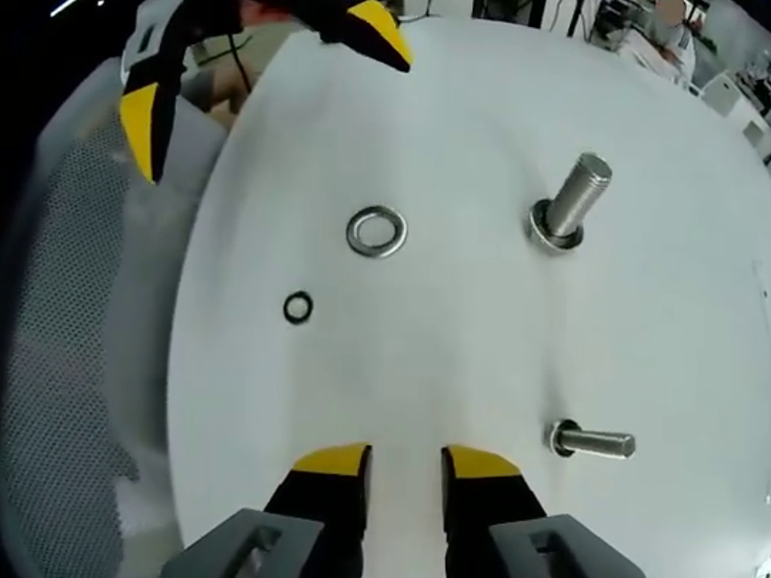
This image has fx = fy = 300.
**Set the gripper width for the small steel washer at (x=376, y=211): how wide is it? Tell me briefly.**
The small steel washer at (x=376, y=211) is approximately 3cm in width.

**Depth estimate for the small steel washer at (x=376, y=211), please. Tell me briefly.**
Relative to the camera, the small steel washer at (x=376, y=211) sits at a depth of 17cm.

